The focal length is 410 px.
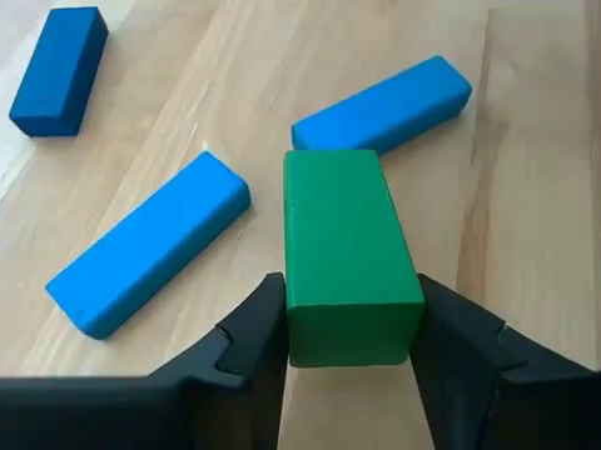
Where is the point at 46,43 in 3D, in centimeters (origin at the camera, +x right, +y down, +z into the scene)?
(-12.1, -8.7, 19.3)

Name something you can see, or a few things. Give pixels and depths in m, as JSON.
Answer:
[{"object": "loose blue bars", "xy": [150, 244], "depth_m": 0.143}, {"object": "green block", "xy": [347, 254], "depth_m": 0.094}]

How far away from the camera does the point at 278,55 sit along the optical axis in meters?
0.20

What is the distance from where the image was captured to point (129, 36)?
0.21m

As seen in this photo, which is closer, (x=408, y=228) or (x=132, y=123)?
(x=408, y=228)

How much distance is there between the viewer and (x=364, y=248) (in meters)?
0.10

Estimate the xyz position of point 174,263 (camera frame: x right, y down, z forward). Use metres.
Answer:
(-0.045, 0.014, 0.146)

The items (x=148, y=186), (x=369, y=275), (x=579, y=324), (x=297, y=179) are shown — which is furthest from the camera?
(x=148, y=186)

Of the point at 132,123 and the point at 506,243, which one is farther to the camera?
the point at 132,123

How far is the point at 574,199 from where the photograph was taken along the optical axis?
0.524 feet

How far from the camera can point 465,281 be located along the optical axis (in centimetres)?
14.6

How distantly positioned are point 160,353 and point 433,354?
0.320ft

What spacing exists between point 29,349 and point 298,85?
0.15m

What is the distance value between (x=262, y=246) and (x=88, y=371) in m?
0.07

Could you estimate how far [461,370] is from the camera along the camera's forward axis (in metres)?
0.07

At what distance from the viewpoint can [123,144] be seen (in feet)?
0.60

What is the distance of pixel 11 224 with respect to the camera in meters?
0.17

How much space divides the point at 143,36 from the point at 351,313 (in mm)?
197
